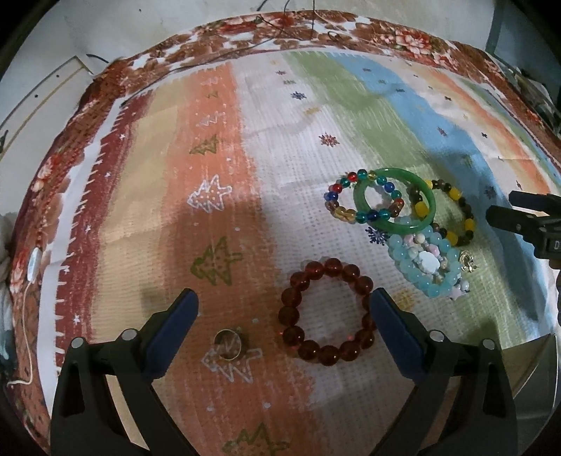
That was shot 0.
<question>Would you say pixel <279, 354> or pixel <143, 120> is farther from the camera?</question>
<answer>pixel <143, 120></answer>
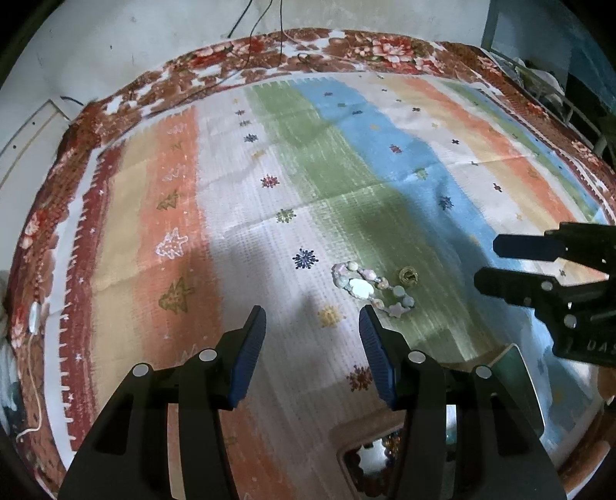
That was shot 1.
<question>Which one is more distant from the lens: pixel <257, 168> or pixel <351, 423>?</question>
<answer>pixel <257, 168></answer>
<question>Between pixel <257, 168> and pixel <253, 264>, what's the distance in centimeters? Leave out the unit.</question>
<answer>14.2</answer>
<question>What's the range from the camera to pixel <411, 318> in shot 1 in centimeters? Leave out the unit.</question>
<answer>19.6</answer>
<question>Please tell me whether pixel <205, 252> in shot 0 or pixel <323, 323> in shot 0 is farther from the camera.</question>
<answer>pixel <205, 252> in shot 0</answer>
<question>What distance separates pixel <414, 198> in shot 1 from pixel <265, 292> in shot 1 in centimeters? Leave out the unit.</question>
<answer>20.7</answer>
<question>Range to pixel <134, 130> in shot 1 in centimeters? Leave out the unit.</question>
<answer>39.4</answer>
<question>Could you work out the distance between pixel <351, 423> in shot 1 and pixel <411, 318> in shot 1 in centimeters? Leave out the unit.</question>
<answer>10.6</answer>
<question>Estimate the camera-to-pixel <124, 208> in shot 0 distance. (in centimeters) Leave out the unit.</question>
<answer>19.0</answer>
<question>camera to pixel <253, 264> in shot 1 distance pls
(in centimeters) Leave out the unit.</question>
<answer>22.4</answer>
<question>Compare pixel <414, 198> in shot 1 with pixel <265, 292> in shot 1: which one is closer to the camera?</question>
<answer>pixel <265, 292> in shot 1</answer>
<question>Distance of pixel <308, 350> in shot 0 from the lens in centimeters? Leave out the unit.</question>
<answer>11.9</answer>
